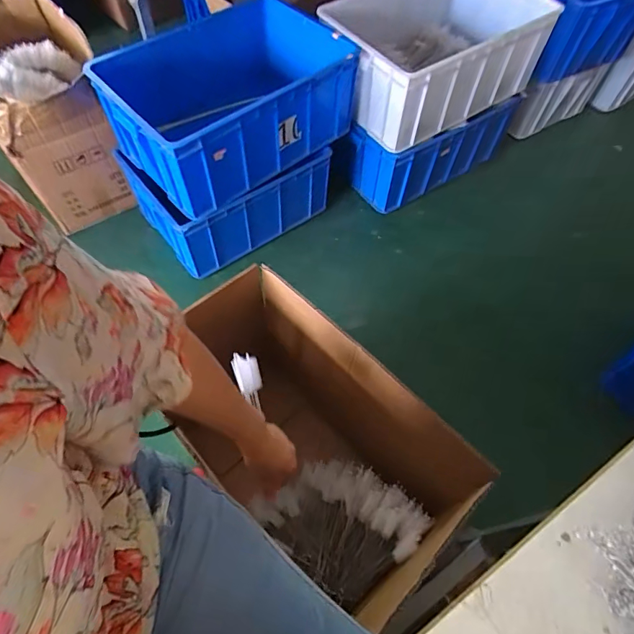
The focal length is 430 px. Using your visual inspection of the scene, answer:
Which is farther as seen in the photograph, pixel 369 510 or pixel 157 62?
pixel 157 62

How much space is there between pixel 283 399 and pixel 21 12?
137.6 cm

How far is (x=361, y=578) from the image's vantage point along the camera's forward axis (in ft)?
2.606

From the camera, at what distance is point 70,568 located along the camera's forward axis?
208mm

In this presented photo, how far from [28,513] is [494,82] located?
1.482 metres

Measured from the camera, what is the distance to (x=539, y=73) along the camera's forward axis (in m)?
1.373

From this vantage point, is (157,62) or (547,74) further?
(547,74)

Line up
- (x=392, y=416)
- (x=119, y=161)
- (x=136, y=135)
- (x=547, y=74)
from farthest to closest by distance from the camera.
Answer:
(x=547, y=74)
(x=119, y=161)
(x=136, y=135)
(x=392, y=416)

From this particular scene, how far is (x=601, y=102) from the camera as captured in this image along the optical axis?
169.4 centimetres

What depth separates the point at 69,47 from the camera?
126.9cm

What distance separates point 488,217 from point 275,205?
28.55 inches

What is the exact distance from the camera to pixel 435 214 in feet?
4.820

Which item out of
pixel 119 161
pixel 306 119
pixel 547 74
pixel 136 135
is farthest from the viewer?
pixel 547 74

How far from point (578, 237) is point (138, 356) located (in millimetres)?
1505

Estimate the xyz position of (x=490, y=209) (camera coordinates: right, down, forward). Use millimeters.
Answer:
(591, -368, 1478)

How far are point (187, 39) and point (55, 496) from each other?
135.7 cm

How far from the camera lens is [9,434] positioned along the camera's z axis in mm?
178

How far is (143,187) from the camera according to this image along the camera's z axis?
1.182 metres

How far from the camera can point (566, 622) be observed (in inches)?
11.16

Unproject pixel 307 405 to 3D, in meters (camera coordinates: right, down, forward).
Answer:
(-0.025, 0.221, 1.074)

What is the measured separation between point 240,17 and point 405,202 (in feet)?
2.509

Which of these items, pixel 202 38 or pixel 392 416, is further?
pixel 202 38

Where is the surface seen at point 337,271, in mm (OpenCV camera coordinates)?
(66, -146, 1395)
